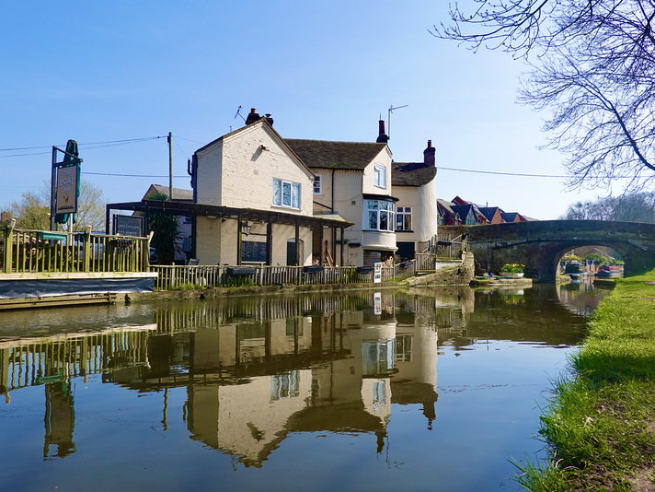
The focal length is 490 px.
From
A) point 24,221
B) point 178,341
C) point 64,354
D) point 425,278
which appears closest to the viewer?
point 64,354

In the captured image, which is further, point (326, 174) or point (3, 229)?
point (326, 174)

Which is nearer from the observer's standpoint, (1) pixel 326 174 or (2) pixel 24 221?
(1) pixel 326 174

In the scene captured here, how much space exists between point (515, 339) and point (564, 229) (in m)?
39.7

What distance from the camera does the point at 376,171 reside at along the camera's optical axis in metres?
34.9

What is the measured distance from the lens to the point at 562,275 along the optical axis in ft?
225

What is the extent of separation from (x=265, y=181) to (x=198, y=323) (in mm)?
16093

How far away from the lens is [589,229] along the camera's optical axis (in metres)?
44.1

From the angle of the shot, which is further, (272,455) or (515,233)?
(515,233)

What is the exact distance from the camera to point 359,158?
111 ft

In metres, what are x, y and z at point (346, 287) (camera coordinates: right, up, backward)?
(1.00, -2.17, -25.84)

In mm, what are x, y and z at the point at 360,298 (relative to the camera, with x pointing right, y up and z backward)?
(1351, -2191, -20202)

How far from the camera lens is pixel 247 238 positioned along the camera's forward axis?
25143mm

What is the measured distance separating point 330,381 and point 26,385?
11.5 feet

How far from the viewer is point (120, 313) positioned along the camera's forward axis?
12.5 m

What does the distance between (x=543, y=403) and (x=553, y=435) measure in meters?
1.30

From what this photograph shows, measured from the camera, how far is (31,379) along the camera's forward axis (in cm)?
572

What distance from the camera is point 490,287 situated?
34.8 metres

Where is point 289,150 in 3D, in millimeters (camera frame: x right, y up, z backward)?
(-2196, 5469, -27853)

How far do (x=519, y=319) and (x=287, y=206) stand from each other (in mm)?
16661

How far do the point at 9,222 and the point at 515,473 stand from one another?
13.6m

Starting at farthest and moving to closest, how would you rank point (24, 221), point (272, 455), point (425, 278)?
point (24, 221), point (425, 278), point (272, 455)

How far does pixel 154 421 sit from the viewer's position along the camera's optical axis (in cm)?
435
